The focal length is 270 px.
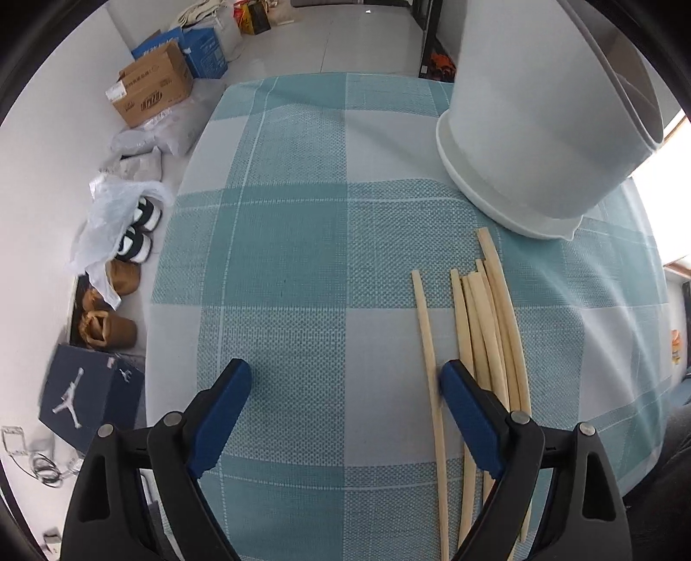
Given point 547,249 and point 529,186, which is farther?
point 547,249

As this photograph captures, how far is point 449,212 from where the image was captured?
5.21 inches

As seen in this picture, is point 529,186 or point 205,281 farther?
point 205,281

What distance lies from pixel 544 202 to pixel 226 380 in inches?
6.35

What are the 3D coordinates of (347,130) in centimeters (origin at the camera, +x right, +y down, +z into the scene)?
(0.2, -10.6, 15.0)

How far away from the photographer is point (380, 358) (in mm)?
116

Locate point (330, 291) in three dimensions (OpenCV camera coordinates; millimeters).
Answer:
(-7, -2, 125)

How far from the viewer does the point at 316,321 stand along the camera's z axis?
0.121 meters

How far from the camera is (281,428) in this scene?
0.108 m

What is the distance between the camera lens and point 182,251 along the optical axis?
131mm

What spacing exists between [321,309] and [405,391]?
5.4cm

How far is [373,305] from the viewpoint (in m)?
0.123

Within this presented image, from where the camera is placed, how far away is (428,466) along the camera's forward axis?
0.102 meters

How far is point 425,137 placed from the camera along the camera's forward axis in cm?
14.9

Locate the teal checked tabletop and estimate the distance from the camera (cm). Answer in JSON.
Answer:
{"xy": [294, 242], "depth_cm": 13.1}

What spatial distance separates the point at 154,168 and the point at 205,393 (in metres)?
0.909

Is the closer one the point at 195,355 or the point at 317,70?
the point at 195,355

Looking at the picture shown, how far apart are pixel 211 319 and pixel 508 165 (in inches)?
6.29
